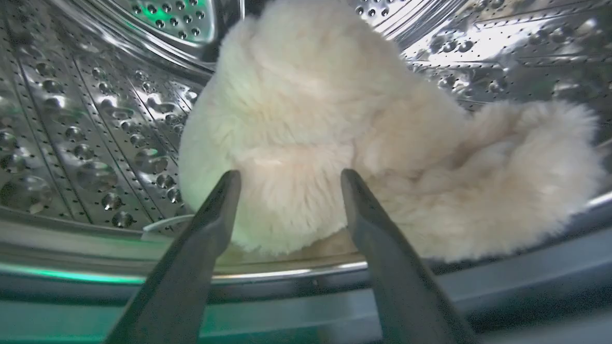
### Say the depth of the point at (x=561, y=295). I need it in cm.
9.0 centimetres

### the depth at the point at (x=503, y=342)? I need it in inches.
3.4 inches

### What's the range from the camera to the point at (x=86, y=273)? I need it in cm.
8.0 centimetres

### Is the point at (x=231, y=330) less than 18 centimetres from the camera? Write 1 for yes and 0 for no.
1

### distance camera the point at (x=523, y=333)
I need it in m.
0.087 metres

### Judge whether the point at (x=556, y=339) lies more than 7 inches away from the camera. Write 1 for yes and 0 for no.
0

